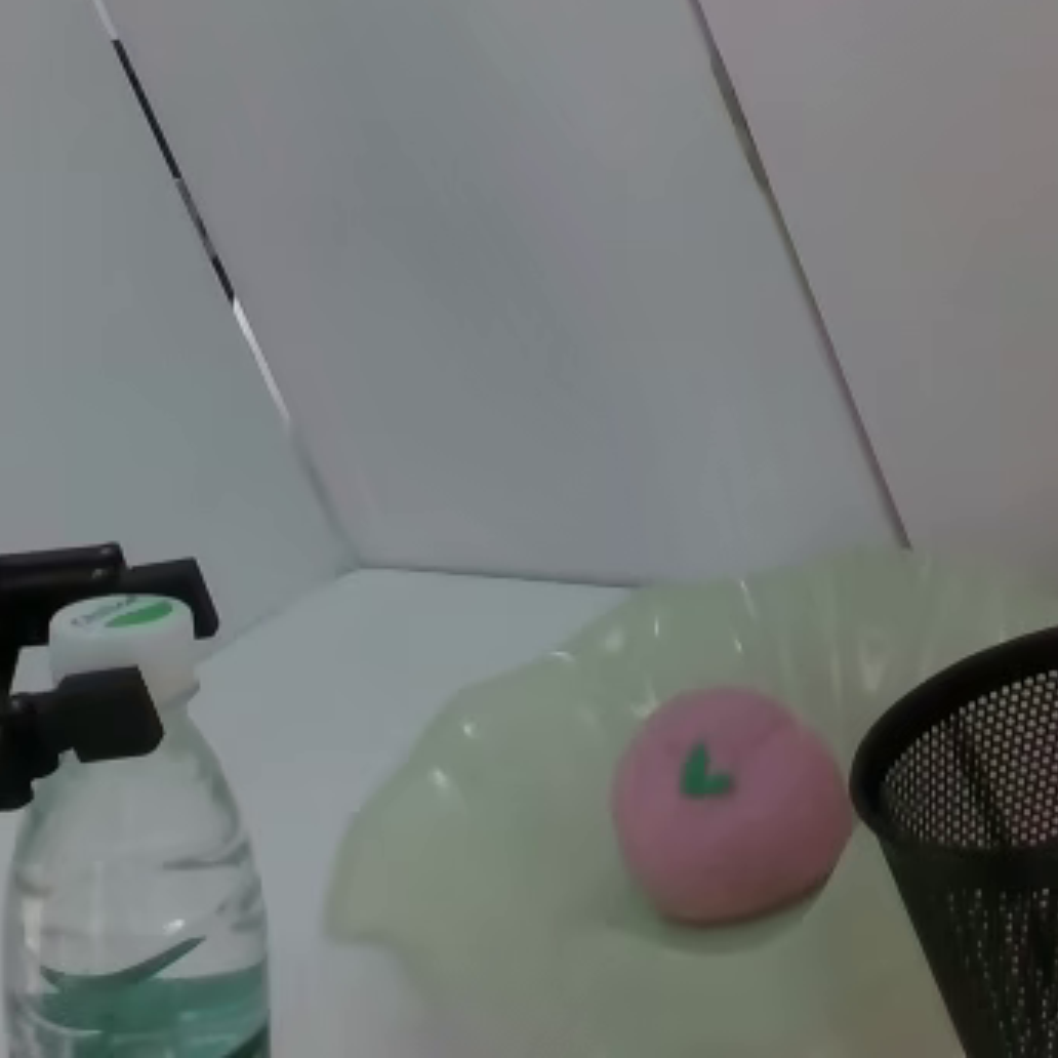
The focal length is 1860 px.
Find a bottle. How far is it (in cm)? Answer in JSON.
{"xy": [139, 914], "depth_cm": 41.3}
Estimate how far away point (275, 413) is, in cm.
98.4
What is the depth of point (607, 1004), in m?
0.50
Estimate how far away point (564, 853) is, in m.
0.56
